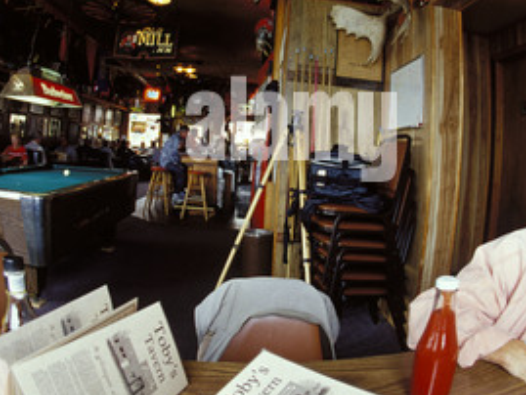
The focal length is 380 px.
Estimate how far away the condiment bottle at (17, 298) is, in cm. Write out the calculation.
Opposite edges: (15, 255), (15, 329)
Real size ~ 17.8 cm
Size in pixels = 329 - 255 = 74 px
Depth = focal length * real size / size in pixels = 380 * 17.8 / 74 = 91.4 cm
